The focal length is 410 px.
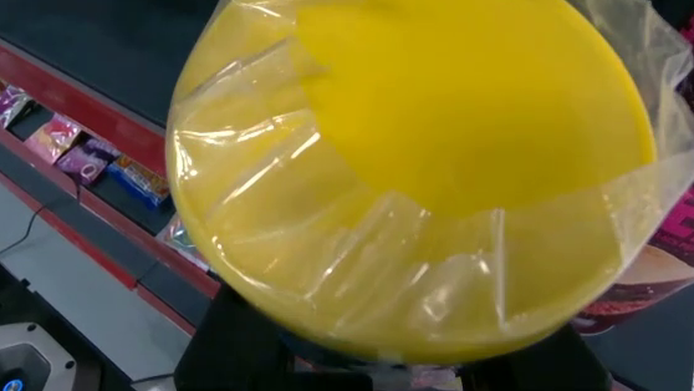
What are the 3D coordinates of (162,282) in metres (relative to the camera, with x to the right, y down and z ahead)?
(-0.516, 0.242, 1.121)

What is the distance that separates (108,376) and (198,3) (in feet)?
1.358

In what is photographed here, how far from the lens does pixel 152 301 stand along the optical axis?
44.08 inches

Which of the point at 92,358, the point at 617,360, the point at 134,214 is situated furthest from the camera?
the point at 134,214

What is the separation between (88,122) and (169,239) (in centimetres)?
40.0

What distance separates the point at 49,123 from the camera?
0.880m

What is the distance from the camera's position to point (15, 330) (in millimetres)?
374

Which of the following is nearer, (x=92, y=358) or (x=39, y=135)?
(x=92, y=358)

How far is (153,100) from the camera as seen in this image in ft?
1.221

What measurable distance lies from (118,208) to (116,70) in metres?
0.472

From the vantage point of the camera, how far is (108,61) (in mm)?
411

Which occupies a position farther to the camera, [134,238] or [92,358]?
[134,238]

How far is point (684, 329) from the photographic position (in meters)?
0.251

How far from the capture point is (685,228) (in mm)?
152

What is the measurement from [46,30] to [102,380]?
380mm

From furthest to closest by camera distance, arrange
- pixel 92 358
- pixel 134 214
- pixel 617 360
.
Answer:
pixel 134 214 > pixel 92 358 > pixel 617 360

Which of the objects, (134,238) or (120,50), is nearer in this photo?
(120,50)

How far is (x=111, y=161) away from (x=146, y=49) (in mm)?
511

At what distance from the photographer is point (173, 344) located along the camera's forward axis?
3.545 feet

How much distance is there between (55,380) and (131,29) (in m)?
0.362

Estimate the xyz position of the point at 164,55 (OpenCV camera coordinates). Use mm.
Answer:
(-189, -145, 417)

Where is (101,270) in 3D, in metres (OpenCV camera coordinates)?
(-0.733, 0.225, 1.190)

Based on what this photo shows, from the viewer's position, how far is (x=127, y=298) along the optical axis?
114.7 cm
